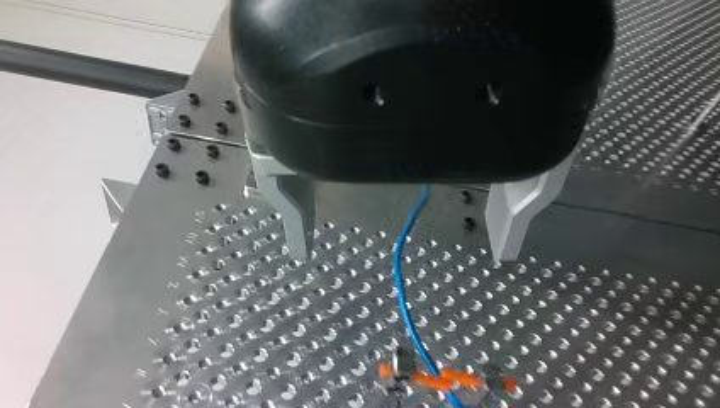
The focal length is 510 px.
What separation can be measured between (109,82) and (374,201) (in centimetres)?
29.9

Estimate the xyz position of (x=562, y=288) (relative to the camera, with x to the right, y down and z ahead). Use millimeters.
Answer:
(149, 52, 392)

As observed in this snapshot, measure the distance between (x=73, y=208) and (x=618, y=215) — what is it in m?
0.45

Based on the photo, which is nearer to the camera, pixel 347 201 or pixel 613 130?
pixel 347 201

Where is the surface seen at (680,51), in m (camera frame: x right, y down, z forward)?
(0.428, -0.229, 0.704)

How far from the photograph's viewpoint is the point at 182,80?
0.51 meters

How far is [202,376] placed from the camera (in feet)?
0.97

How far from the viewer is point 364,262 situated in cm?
37.3

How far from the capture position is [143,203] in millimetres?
370

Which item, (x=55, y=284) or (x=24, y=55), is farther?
(x=24, y=55)

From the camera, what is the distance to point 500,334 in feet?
1.16

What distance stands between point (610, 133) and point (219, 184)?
15.79 inches

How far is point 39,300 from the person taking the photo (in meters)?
0.32

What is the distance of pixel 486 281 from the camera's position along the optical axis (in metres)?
0.38

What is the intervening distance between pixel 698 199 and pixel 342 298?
0.37 m

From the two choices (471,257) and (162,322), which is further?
(471,257)

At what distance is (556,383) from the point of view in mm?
340
